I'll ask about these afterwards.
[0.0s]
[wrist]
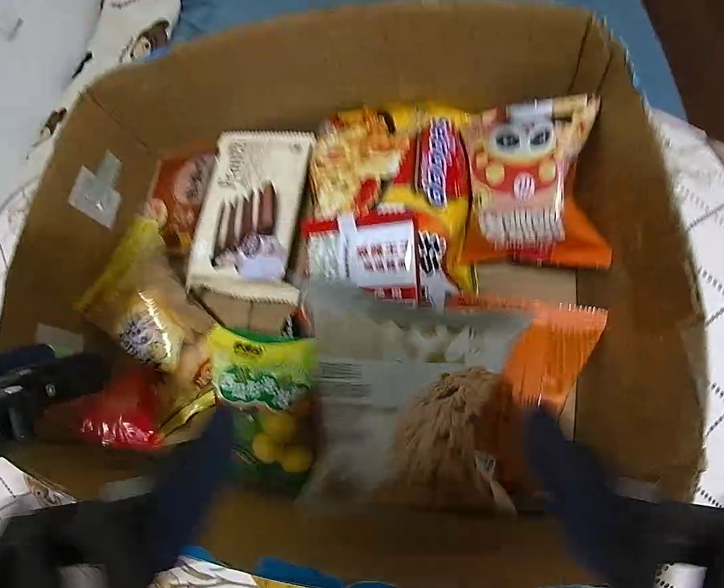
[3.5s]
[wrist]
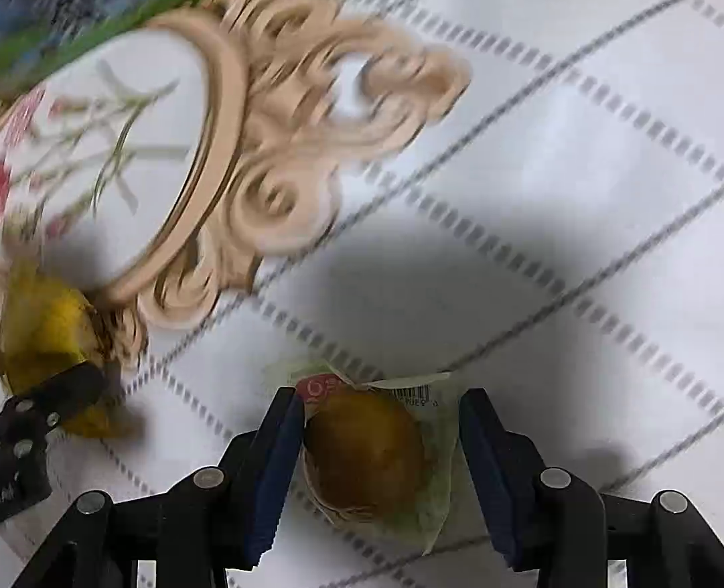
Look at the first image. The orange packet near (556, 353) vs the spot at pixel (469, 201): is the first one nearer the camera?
yes

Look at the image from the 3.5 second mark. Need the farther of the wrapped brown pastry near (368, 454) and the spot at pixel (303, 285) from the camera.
The spot at pixel (303, 285) sits farther back.

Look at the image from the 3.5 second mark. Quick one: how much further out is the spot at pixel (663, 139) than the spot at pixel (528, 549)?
34 mm.

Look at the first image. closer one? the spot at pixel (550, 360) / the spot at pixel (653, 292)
Pretty sure it's the spot at pixel (653, 292).

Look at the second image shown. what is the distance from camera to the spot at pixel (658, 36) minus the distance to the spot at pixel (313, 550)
My estimate is -49 mm.

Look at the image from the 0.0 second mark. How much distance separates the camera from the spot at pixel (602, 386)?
That's 177 mm.

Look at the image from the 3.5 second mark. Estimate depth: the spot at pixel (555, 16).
Estimated at 105 mm.

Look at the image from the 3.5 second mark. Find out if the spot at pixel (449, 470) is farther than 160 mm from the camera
no

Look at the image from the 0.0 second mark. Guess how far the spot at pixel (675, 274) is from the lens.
I'd estimate 125 mm.

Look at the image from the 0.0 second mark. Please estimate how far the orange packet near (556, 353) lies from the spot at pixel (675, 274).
Somewhere around 72 mm.

